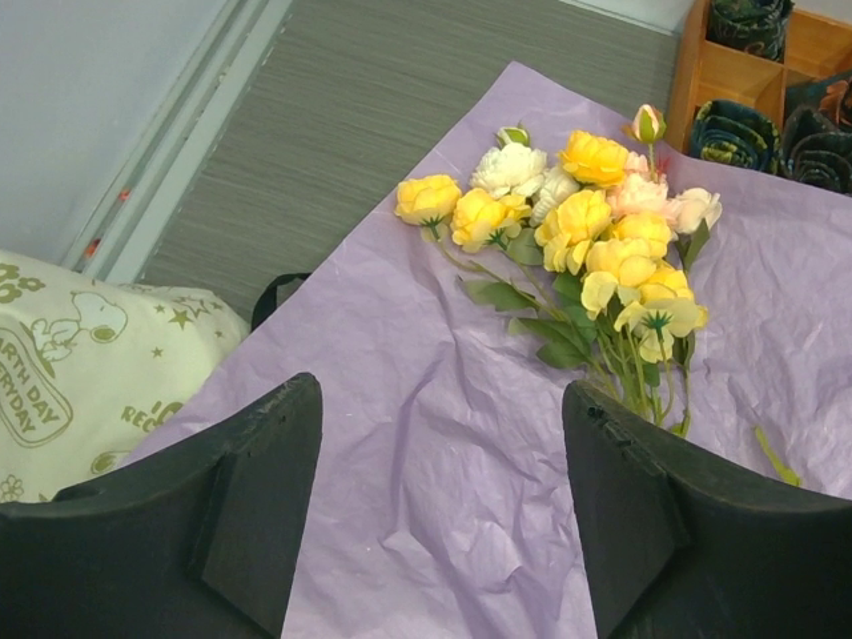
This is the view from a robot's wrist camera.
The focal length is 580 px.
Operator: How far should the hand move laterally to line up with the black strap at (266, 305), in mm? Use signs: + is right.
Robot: -130
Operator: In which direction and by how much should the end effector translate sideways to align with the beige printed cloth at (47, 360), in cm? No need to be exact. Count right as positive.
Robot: -21
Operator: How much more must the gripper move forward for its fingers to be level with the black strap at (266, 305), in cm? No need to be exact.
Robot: 20
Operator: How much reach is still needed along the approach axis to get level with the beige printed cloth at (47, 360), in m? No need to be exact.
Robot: 0.10
